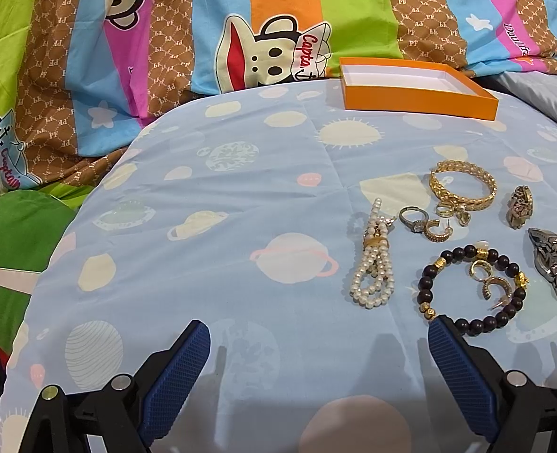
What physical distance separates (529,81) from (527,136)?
0.803 ft

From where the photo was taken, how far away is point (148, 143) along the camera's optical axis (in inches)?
13.87

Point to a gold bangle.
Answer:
(462, 184)

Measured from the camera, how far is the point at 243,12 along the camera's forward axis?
16.44 inches

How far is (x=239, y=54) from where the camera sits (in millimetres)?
452

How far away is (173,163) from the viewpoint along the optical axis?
29.1 centimetres

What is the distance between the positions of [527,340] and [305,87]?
16.89 inches

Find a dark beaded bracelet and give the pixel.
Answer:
(472, 286)

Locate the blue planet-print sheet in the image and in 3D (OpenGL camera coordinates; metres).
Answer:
[232, 195], at (-0.037, 0.025, -0.231)

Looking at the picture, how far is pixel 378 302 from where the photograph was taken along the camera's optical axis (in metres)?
0.140

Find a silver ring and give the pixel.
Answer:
[412, 218]

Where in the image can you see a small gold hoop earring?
(439,229)

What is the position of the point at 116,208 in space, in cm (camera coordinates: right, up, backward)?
(-15.7, 1.8, -25.0)

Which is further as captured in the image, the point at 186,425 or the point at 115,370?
the point at 115,370

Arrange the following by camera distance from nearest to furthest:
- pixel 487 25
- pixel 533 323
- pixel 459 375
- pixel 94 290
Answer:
1. pixel 459 375
2. pixel 533 323
3. pixel 94 290
4. pixel 487 25

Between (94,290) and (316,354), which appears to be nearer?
(316,354)

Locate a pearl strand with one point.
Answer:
(371,256)

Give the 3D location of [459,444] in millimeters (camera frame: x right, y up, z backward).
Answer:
(74, -94, -80)

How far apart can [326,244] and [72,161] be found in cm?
52.5

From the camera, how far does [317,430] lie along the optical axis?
10.2 cm

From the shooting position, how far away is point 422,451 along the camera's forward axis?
0.084 metres

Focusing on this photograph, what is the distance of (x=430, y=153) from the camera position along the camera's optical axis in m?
0.238

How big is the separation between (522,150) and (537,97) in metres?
0.237
